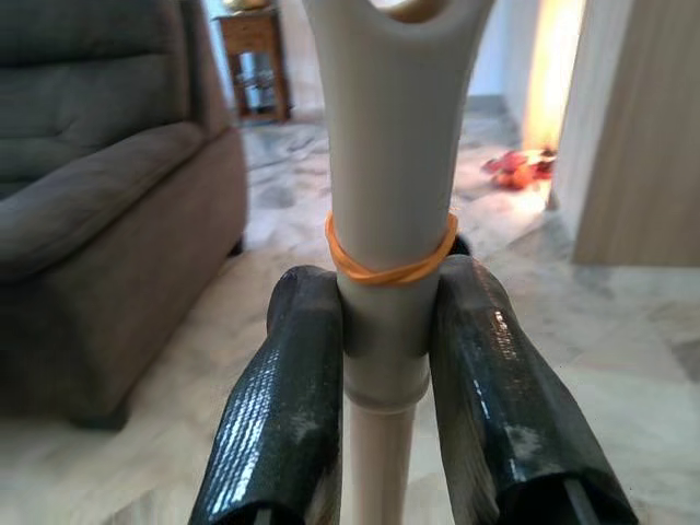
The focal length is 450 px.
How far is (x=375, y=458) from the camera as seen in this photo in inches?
4.63

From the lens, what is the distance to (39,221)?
2.752 ft

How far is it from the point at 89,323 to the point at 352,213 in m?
0.978

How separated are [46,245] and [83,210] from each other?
0.304ft

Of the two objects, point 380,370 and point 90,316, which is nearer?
point 380,370

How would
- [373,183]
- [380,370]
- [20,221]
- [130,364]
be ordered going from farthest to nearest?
1. [130,364]
2. [20,221]
3. [380,370]
4. [373,183]

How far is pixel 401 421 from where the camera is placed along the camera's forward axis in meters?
0.111

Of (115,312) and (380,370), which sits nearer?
(380,370)

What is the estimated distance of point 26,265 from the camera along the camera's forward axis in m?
0.821

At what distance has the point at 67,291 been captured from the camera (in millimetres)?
852

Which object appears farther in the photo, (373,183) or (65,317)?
(65,317)

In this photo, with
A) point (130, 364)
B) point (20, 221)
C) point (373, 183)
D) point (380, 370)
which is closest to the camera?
point (373, 183)

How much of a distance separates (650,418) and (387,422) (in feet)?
3.659

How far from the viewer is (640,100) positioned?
1.159 m

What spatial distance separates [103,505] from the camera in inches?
35.53

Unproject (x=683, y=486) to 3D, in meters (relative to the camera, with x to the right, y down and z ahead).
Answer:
(0.634, 0.434, 0.862)

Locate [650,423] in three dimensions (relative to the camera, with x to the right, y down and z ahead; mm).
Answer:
(640, 352, 962)

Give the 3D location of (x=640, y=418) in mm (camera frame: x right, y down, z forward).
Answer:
(626, 344, 974)

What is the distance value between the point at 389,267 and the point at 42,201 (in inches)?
39.57

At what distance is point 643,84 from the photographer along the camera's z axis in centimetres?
113.7

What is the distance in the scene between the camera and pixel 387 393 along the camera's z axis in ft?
0.328

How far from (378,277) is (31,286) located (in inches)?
38.35

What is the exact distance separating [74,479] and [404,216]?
1176 mm
